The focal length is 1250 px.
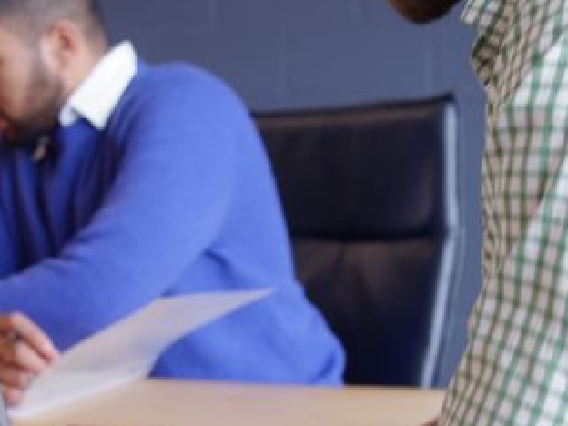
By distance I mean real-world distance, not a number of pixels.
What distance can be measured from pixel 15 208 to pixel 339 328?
21.9 inches

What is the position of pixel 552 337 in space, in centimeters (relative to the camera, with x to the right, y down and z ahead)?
(11, 5, 53)

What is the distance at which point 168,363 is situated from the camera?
170 cm

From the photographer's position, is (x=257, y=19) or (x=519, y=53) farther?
(x=257, y=19)

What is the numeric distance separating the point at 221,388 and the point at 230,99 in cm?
56

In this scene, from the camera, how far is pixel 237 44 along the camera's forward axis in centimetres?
305

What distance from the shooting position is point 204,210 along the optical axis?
5.53 feet

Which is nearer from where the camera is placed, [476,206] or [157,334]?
[157,334]

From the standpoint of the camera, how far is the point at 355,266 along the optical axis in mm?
1781

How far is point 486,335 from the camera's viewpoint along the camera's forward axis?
562 millimetres

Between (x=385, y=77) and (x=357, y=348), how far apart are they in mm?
1269

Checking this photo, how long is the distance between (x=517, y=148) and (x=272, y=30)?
249cm

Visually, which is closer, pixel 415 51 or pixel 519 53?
pixel 519 53

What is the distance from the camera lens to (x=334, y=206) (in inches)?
71.8

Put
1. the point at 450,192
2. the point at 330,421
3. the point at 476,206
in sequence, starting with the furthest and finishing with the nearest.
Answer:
the point at 476,206 > the point at 450,192 > the point at 330,421

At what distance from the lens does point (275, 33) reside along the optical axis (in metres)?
3.02

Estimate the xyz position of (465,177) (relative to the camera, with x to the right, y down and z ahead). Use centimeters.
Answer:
(41, -8, 284)

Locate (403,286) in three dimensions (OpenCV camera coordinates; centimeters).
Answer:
(16, 10, 173)

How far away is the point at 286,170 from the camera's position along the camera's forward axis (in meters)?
1.85

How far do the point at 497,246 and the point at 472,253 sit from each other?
2237 millimetres

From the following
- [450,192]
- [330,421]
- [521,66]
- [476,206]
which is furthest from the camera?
[476,206]

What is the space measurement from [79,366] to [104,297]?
0.98ft

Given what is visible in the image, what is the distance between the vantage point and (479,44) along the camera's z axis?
0.69 m
